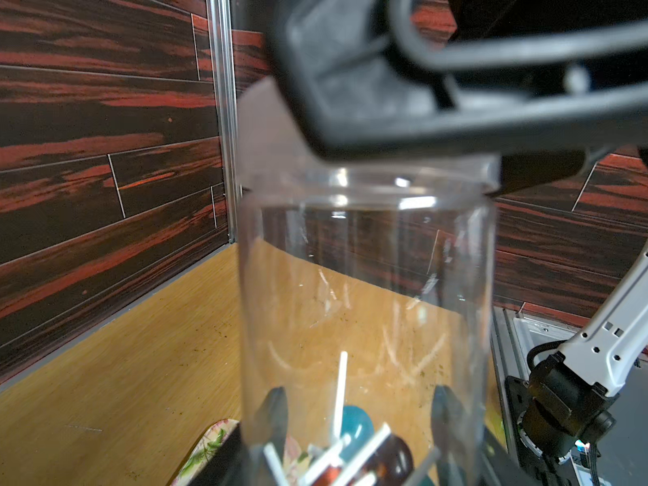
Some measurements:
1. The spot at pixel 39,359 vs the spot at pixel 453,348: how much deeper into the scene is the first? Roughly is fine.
around 16 inches
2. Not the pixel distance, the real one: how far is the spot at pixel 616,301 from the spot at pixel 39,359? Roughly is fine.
around 31 inches
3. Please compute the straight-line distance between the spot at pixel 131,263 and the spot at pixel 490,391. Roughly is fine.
around 28 inches
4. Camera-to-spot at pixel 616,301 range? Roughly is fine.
around 11 inches
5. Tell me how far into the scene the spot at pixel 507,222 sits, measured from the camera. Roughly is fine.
around 21 inches
